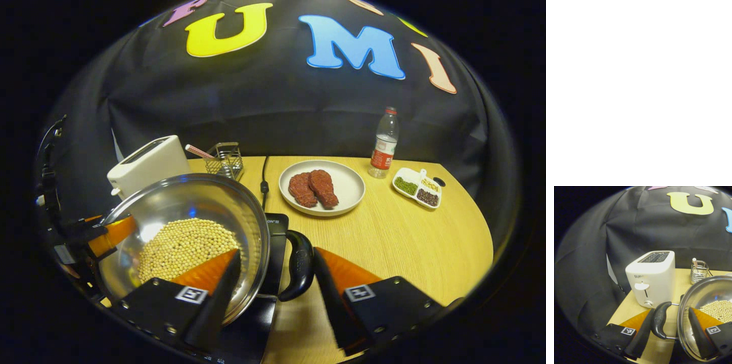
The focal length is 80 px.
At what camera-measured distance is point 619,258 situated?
60.9cm

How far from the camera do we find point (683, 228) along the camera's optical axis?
37.6 cm

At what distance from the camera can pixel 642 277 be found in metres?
0.192

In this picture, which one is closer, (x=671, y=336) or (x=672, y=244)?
(x=671, y=336)

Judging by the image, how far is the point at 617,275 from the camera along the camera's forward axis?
0.708 meters

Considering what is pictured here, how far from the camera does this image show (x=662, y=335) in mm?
75

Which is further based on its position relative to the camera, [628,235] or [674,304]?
[628,235]

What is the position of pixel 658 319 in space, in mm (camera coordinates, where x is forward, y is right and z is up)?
(101, 17, -75)

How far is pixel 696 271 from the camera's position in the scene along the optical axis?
0.334m

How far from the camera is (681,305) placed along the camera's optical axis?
0.387 ft

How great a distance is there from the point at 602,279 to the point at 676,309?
0.540 metres

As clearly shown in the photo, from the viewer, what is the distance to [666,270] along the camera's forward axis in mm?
177

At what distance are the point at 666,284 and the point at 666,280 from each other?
1.4 cm

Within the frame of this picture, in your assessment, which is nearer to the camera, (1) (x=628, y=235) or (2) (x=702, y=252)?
(2) (x=702, y=252)

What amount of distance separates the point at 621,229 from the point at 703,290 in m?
0.656

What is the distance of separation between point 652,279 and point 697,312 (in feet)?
0.415

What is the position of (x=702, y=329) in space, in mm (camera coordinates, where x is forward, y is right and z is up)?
(49, 59, -73)

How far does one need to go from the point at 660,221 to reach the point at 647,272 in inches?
17.78

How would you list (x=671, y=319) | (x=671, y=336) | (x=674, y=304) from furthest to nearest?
1. (x=674, y=304)
2. (x=671, y=319)
3. (x=671, y=336)

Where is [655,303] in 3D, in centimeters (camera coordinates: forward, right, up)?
(23.3, 3.4, -10.1)

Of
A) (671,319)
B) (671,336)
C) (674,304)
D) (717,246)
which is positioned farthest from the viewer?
(717,246)

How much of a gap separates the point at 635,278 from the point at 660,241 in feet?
1.291

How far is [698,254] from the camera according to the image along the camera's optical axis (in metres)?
0.417
